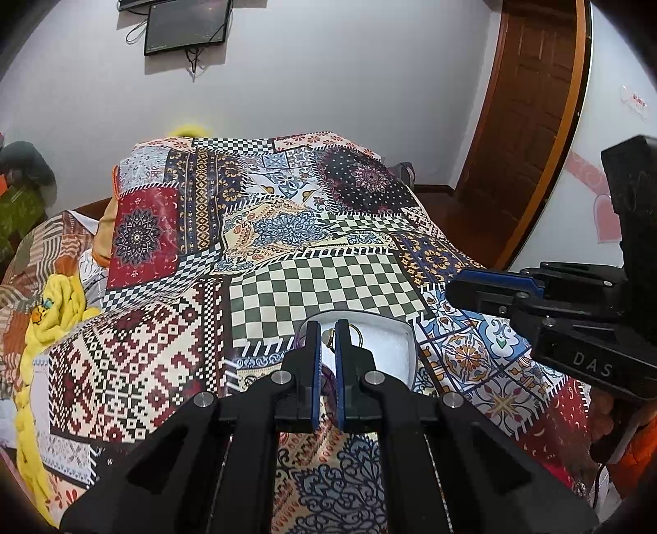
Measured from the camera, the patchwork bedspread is 41 centimetres away.
